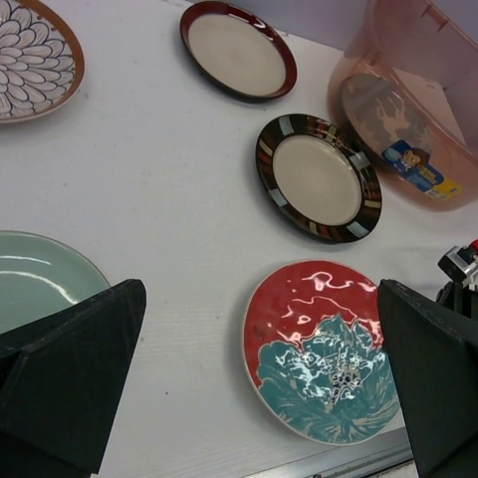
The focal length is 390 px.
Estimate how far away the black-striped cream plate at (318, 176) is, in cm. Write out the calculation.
Actual size ≈ 21.8 cm
Opposite edges: (266, 125), (371, 230)
Size in the image = √((371 - 266)² + (230 - 125)²) = 148 px
Distance from the camera = focal length × actual size / size in the image = 390 × 21.8 / 148 = 57.4 cm
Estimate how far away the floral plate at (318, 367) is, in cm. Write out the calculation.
Actual size ≈ 20.6 cm
Opposite edges: (299, 263), (333, 444)
Size in the image = √((333 - 299)² + (444 - 263)²) = 184 px
Distance from the camera = focal length × actual size / size in the image = 390 × 20.6 / 184 = 43.7 cm
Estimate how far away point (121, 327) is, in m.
0.13
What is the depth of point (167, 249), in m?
0.44
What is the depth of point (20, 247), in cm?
35.9
